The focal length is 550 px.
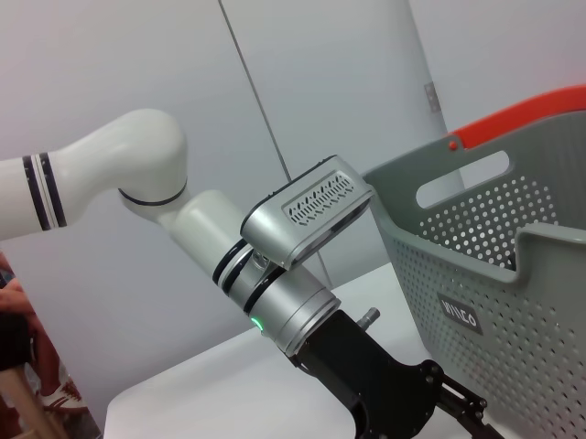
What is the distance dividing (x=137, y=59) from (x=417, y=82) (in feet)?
1.300

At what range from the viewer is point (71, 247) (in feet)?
2.527

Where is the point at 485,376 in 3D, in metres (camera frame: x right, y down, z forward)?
(0.140, 0.115, 0.418)

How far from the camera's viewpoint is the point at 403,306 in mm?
685

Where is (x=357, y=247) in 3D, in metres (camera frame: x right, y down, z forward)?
(0.092, 0.038, 0.864)

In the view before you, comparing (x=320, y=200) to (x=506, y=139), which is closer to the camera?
(x=320, y=200)

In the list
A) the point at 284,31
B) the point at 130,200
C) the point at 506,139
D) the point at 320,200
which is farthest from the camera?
the point at 284,31

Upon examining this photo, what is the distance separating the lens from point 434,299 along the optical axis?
0.450 metres

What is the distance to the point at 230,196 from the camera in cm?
80.2

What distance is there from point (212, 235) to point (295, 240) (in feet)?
0.317

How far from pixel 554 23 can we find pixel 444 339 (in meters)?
0.342

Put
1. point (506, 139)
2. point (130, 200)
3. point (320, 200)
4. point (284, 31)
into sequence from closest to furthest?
point (320, 200), point (130, 200), point (506, 139), point (284, 31)

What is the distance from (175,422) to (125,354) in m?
0.219

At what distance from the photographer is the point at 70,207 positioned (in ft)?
1.455

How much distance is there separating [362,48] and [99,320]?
541 millimetres

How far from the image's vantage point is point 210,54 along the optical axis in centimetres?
75.3

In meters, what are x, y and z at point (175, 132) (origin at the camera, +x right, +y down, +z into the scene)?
(-0.101, -0.074, 0.455)

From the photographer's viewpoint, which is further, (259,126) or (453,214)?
(259,126)

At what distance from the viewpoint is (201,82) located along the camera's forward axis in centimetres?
75.9

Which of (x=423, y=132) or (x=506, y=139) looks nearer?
(x=506, y=139)

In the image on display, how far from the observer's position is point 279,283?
41.7 cm

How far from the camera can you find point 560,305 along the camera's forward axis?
287 mm
